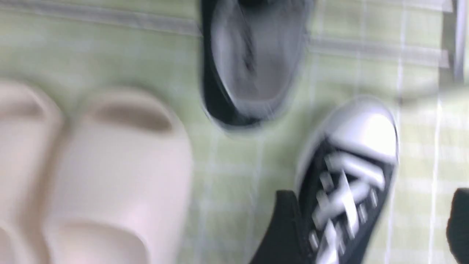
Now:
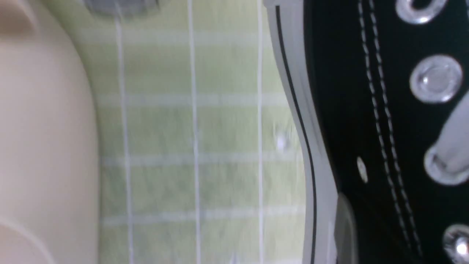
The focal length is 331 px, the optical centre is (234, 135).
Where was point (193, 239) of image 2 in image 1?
out of view
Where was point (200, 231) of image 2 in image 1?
out of view
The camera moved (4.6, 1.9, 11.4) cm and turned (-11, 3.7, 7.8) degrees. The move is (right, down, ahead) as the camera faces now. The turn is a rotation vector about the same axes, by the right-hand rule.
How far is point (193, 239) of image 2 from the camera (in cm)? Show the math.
In image 1: out of view, so can't triangulate
Depth by eye ≈ 25.2 cm
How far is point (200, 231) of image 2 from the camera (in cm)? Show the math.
In image 1: out of view, so can't triangulate
Depth by eye ≈ 25.2 cm
